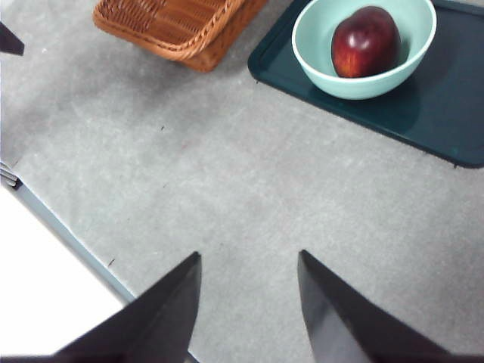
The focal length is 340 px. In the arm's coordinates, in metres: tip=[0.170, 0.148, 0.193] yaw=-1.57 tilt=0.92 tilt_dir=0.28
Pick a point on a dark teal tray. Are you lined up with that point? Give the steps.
Dark teal tray: pixel (434, 113)
Going straight down, the gripper lands at: (321, 320)
Offset right in the image ≈ 0.118 m
Offset up in the image ≈ 0.170 m
Image right, in the arm's axes = (cos(yaw), sin(yaw)) = (cos(-1.57), sin(-1.57)) = (0.001, -1.000)
Image up, in the arm's axes = (-sin(yaw), cos(yaw)) = (1.000, 0.001)
Move = offset right * image right + offset up * image up = 0.118 * (0.001, -1.000) + 0.170 * (1.000, 0.001) = (0.170, -0.118) m
Goal = tip + move = (0.170, 0.148) + (0.170, -0.118) = (0.340, 0.030) m
Length of the move = sqrt(0.170^2 + (-0.118)^2) = 0.207 m
Lined up (within 0.02 m)? 0.207 >= 0.02, so no
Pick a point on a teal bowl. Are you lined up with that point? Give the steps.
Teal bowl: pixel (414, 17)
Going straight down, the gripper lands at: (321, 320)
Offset right in the image ≈ 0.114 m
Offset up in the image ≈ 0.247 m
Image right, in the arm's axes = (cos(yaw), sin(yaw)) = (cos(-1.57), sin(-1.57)) = (0.001, -1.000)
Image up, in the arm's axes = (-sin(yaw), cos(yaw)) = (1.000, 0.001)
Move = offset right * image right + offset up * image up = 0.114 * (0.001, -1.000) + 0.247 * (1.000, 0.001) = (0.247, -0.114) m
Goal = tip + move = (0.170, 0.148) + (0.247, -0.114) = (0.417, 0.034) m
Length of the move = sqrt(0.247^2 + (-0.114)^2) = 0.272 m
Lined up (within 0.02 m)? 0.272 >= 0.02, so no
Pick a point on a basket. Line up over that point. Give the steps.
Basket: pixel (199, 35)
Going straight down, the gripper lands at: (321, 320)
Offset right in the image ≈ -0.088 m
Offset up in the image ≈ 0.267 m
Image right, in the arm's axes = (cos(yaw), sin(yaw)) = (cos(-1.57), sin(-1.57)) = (0.001, -1.000)
Image up, in the arm's axes = (-sin(yaw), cos(yaw)) = (1.000, 0.001)
Move = offset right * image right + offset up * image up = -0.088 * (0.001, -1.000) + 0.267 * (1.000, 0.001) = (0.267, 0.088) m
Goal = tip + move = (0.170, 0.148) + (0.267, 0.088) = (0.437, 0.236) m
Length of the move = sqrt(0.267^2 + 0.088^2) = 0.281 m
Lined up before the move (within 0.02 m)? 0.281 >= 0.02, so no
